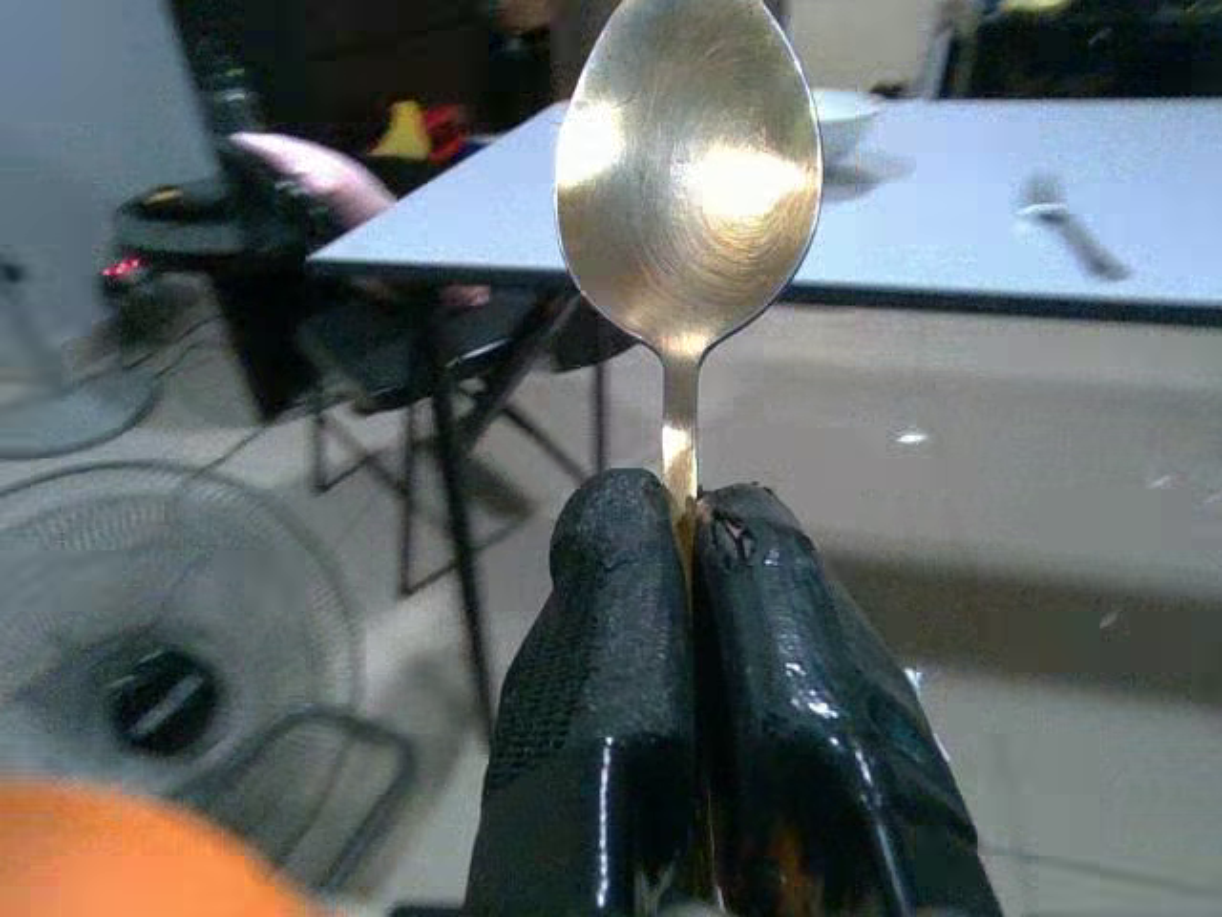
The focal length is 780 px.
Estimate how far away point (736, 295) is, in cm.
12.2
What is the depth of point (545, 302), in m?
0.83
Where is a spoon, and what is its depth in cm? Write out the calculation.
Pixel: (690, 172)
Endpoints: (568, 263), (800, 263)
Size in pixels = 800 - 568 = 232 px
Physical size: about 3.7 cm
Depth = focal length * physical size / size in pixels = 780 * 3.7 / 232 = 12.4 cm
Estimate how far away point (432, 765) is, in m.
0.95
